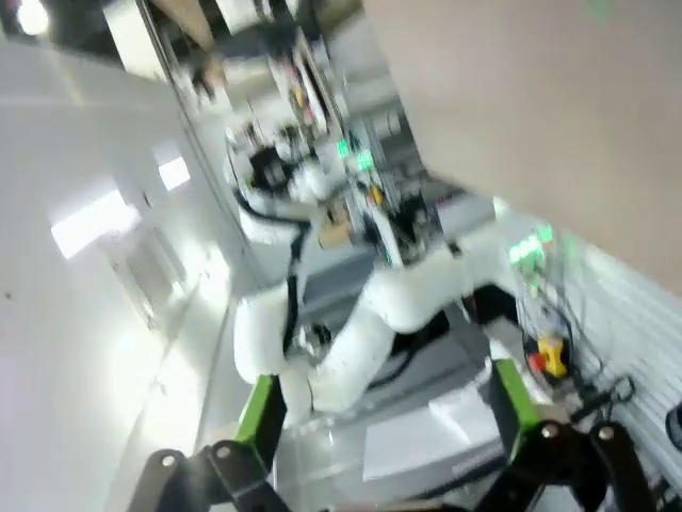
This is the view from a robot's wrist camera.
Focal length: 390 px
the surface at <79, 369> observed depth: 1.7 meters.
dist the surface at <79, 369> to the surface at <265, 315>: 1.6 meters.
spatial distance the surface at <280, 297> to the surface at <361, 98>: 2.7 meters.
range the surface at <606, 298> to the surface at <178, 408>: 2.4 meters.
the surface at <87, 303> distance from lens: 2.0 meters.
